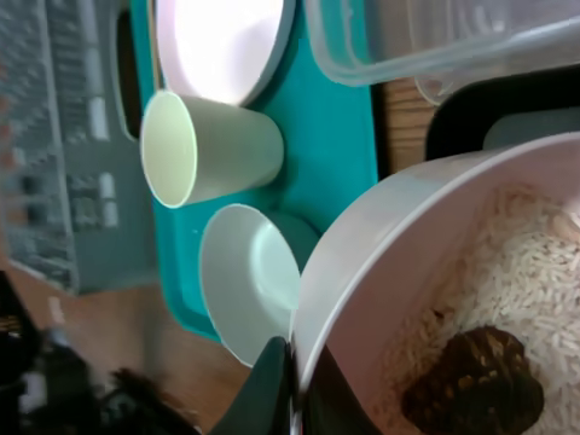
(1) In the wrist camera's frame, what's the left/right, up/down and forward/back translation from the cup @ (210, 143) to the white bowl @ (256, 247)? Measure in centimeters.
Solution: 2.0 centimetres right / 7.1 centimetres down / 8.4 centimetres forward
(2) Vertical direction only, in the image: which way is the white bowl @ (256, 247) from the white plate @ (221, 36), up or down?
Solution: down
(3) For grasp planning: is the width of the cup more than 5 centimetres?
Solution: yes
